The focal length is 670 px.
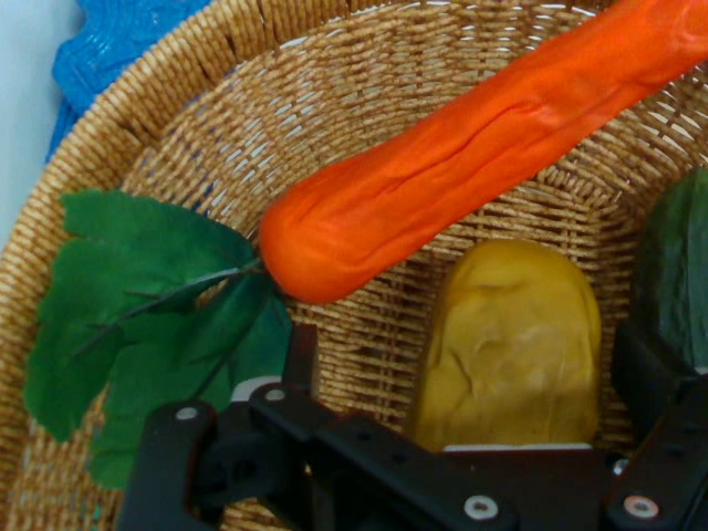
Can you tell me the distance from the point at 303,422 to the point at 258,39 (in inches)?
5.28

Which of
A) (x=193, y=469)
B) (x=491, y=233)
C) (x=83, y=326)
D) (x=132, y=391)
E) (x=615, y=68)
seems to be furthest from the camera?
(x=491, y=233)

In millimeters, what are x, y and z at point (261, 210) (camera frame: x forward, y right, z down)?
(253, -35, -20)

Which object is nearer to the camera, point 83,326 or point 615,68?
point 615,68

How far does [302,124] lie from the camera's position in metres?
0.246

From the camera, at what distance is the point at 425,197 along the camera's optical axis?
20.0cm

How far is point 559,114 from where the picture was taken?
0.186m

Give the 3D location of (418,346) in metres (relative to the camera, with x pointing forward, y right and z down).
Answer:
(0.238, 0.023, 0.029)

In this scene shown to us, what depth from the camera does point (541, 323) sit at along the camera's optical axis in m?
0.181

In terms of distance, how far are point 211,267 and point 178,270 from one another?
0.011 metres

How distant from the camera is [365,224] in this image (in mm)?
203

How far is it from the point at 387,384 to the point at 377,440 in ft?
0.402

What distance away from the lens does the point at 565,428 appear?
0.172 meters

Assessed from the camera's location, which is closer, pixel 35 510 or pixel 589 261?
pixel 35 510

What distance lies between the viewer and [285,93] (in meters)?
0.234

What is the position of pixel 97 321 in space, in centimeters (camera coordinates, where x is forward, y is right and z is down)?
(20.6, -7.8, 1.7)

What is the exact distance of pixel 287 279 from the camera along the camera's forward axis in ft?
0.703

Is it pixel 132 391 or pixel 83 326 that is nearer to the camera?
pixel 83 326

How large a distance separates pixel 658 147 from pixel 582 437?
0.119 m

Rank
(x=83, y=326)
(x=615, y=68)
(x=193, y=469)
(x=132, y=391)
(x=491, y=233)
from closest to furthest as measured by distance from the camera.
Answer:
(x=193, y=469) → (x=615, y=68) → (x=83, y=326) → (x=132, y=391) → (x=491, y=233)

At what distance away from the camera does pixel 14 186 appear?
0.387 meters

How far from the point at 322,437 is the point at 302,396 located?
2.1 centimetres

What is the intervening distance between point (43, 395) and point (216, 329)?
0.061m
